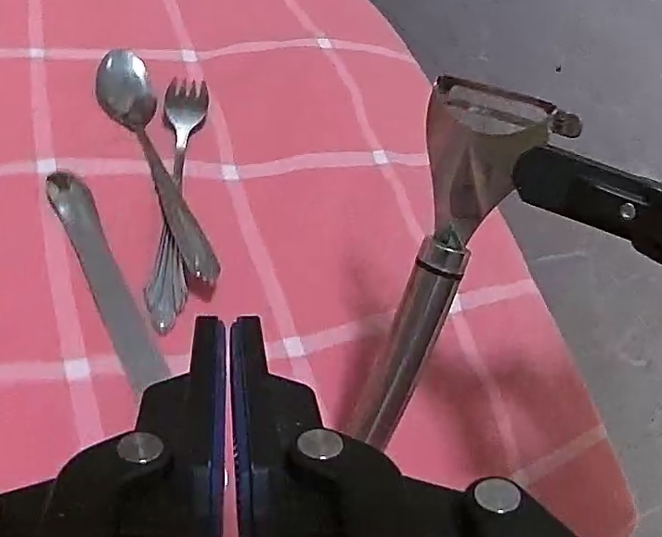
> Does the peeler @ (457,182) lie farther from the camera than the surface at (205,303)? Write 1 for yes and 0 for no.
0
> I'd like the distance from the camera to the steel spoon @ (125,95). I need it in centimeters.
Approx. 30.0cm
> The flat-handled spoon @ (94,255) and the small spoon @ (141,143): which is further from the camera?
The small spoon
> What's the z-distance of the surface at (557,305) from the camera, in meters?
Approx. 0.807m
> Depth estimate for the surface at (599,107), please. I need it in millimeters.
Approx. 671mm
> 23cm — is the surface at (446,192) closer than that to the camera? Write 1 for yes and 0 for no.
1
